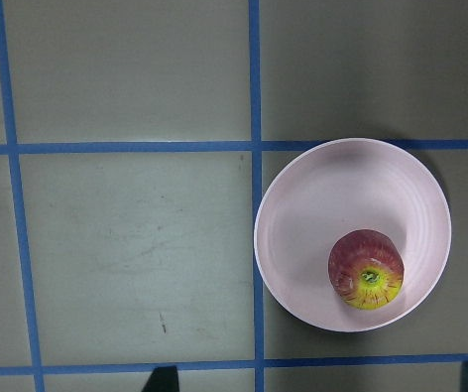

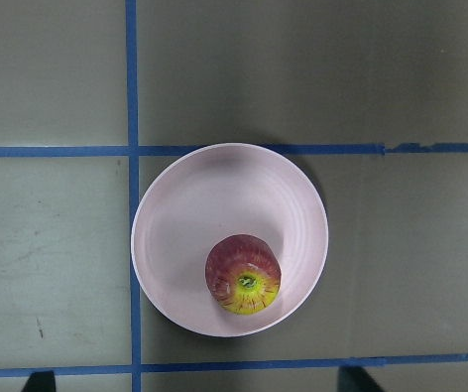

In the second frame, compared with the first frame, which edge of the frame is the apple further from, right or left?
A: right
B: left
A
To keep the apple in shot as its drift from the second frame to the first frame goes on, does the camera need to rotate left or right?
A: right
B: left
A
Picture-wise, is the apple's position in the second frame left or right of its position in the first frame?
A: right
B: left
B
